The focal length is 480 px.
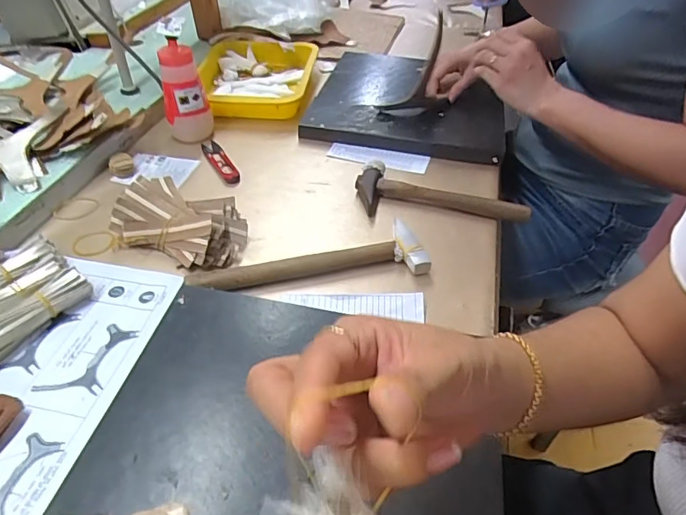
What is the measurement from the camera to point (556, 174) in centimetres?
71.2

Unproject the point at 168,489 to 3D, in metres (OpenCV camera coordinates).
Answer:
(-0.122, 0.162, 0.333)

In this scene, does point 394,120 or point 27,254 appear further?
point 394,120

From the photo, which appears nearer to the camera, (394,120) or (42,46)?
(394,120)

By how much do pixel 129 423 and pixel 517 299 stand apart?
59.4 cm

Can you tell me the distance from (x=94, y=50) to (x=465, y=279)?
0.827 m

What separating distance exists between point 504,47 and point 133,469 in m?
0.619

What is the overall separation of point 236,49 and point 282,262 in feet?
1.859

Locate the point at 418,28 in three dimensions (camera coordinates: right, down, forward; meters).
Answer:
(0.168, -0.513, 1.071)

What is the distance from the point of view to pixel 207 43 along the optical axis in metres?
0.912

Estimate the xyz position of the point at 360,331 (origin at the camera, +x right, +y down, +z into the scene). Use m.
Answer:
(0.007, 0.032, 0.208)

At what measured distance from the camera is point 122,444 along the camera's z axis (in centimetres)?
35.4

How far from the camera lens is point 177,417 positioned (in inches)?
14.63

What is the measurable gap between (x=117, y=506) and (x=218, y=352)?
0.134 metres

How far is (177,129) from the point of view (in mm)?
691

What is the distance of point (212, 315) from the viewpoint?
0.443m

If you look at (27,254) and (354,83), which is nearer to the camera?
(27,254)

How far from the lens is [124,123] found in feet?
2.089

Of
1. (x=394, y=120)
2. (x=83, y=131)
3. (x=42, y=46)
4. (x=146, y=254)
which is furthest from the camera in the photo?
(x=42, y=46)

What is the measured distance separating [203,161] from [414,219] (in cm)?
31.0

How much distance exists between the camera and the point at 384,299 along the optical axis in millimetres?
484

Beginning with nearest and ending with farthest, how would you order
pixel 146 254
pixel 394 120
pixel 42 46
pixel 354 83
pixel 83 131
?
pixel 146 254 → pixel 83 131 → pixel 394 120 → pixel 354 83 → pixel 42 46

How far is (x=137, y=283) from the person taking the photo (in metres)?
0.501
